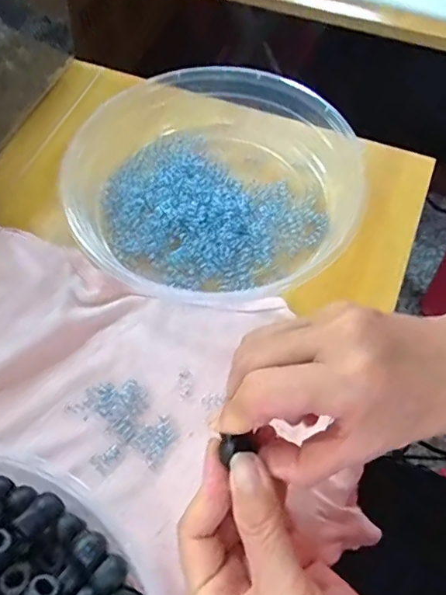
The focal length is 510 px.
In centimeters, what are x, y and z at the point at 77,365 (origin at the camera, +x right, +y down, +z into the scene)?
(-9.1, 4.2, 32.2)

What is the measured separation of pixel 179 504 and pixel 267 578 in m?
0.08

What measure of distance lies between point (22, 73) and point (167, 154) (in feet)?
0.41

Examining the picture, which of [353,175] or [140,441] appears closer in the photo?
[140,441]

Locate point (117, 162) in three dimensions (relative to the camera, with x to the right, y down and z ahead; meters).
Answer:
(-0.082, -0.104, 0.396)

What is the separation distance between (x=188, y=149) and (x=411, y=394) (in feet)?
0.86

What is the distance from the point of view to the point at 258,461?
238mm

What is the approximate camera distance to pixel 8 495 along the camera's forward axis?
0.919 ft

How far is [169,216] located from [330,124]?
141 mm

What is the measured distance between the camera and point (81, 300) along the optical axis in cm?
33.6

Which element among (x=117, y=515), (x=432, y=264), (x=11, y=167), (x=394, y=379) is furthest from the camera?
(x=432, y=264)

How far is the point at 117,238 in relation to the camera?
0.36 metres

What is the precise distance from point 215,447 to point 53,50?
35.7cm

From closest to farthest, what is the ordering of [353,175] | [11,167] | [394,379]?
[394,379]
[353,175]
[11,167]

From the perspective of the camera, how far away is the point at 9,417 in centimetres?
30.4

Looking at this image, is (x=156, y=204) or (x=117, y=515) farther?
(x=156, y=204)

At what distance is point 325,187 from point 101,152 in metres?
0.17

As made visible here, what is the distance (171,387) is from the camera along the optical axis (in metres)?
0.31

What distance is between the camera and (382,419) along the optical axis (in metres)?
0.21

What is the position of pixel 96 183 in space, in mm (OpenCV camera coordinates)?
(-93, -84, 379)

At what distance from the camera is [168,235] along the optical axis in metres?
0.35

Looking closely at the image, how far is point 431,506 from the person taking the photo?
0.40 metres

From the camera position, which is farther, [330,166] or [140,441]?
[330,166]
